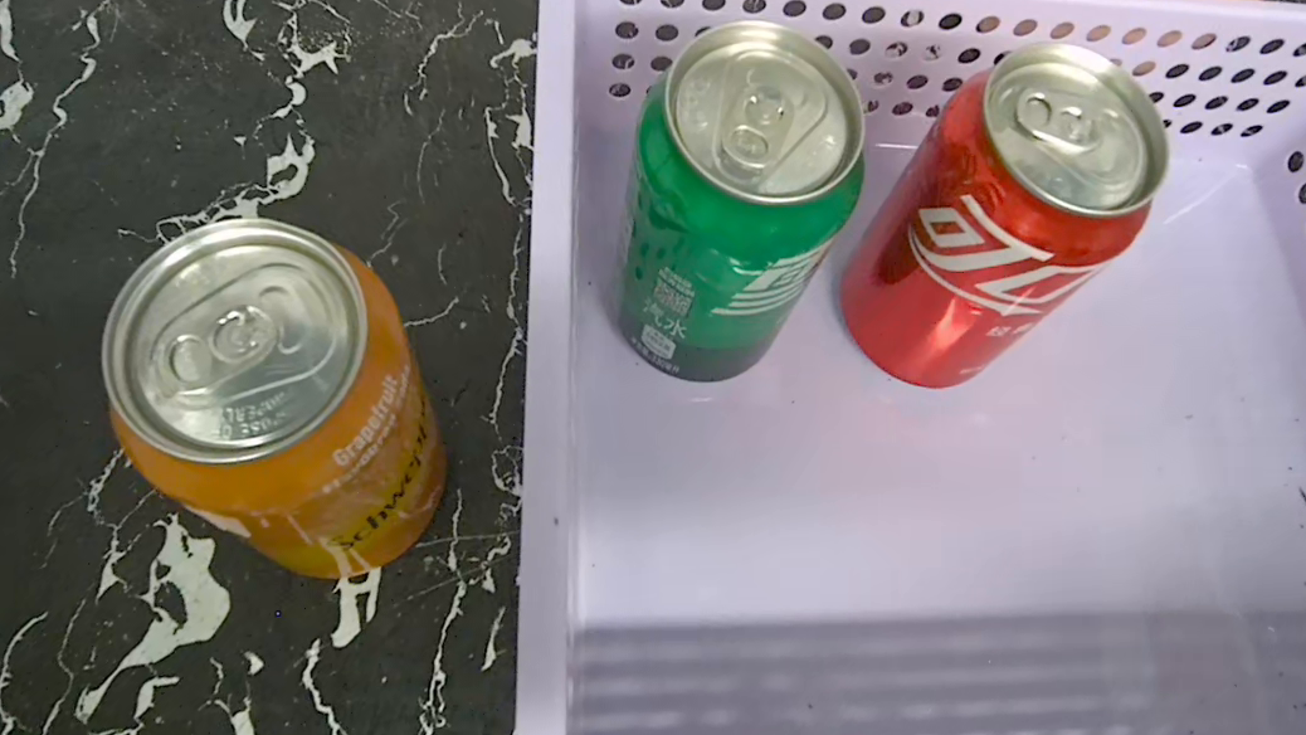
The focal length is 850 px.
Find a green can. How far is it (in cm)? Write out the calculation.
Position in the image: (754, 122)
Edges: (631, 187), (848, 218)
Apparent size = √((848 - 631)² + (218 - 187)²) = 219 px
True size ≈ 5.9 cm
Distance = focal length · true size / apparent size = 850 · 5.9 / 219 = 22.9 cm
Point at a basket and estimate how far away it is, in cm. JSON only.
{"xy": [1273, 553], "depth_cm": 32.0}
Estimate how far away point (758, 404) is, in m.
0.313
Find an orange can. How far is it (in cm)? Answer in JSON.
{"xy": [276, 422], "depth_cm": 17.8}
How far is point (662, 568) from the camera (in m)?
0.286
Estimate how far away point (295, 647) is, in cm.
26.5
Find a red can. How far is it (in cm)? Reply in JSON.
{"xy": [1022, 195], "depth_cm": 22.8}
